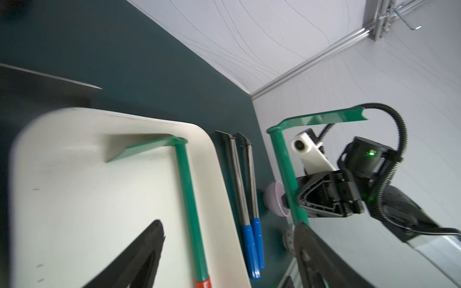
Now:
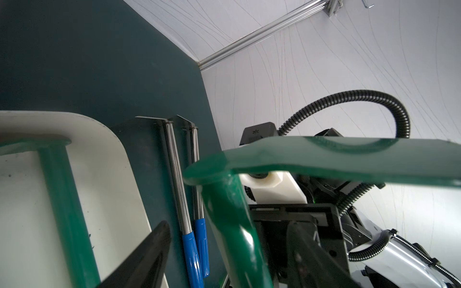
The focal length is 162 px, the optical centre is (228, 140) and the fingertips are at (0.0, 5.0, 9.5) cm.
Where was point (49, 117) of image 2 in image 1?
[178, 125]
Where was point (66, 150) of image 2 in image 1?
[186, 147]
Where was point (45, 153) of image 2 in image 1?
[178, 146]
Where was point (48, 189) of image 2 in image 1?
[179, 169]
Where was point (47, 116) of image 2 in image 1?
[177, 124]
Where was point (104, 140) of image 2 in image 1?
[204, 142]
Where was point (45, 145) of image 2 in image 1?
[178, 143]
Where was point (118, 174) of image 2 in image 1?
[211, 167]
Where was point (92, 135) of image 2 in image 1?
[199, 139]
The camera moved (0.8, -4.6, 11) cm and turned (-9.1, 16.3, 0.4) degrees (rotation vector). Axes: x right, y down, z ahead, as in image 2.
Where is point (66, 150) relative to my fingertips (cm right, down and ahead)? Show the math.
In image 1: (186, 147)
Lens distortion: small
Corrected for the turn = (186, 147) rotated by (9.1, -16.3, -0.4) degrees = (131, 121)
Disparity in x = 131 - 66 = 65 px
Pixels from centre = 131 - 228 = -97 px
Depth = (focal length · move right - pixels from centre · move ahead) / disparity = (162 · 0.8 - (-97) · 11) / 65 = (129.6 - (-1067)) / 65 = 1196.6 / 65 = 18.4 cm
Right of the camera = (x - centre x) · depth / focal length = (66 - 228) · 18.4 / 162 = -18.4 cm
Down from the camera = (y - centre y) · depth / focal length = (150 - 140) · 18.4 / 162 = 1.1 cm
From the fingertips = (right, down, depth) - fingertips = (-18.4, 1.1, 18.4) - (0.0, 5.0, 9.5) = (-18.4, -3.9, 8.9) cm
Between the fingers? no
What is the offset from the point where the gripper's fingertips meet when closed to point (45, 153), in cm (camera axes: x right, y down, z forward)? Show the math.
In image 1: (178, 146)
Lens distortion: small
Corrected for the turn = (178, 146) rotated by (9.1, -16.3, -0.4) degrees = (120, 120)
Disparity in x = 120 - 45 = 75 px
Pixels from centre = 120 - 228 = -108 px
Depth = (focal length · move right - pixels from centre · move ahead) / disparity = (162 · 0.8 - (-108) · 11) / 75 = (129.6 - (-1188)) / 75 = 1317.6 / 75 = 17.6 cm
Right of the camera ≈ -20.1 cm
Down from the camera ≈ 1.3 cm
From the fingertips = (right, down, depth) - fingertips = (-20.1, 1.3, 17.6) - (0.0, 5.0, 9.5) = (-20.1, -3.7, 8.1) cm
Between the fingers? no
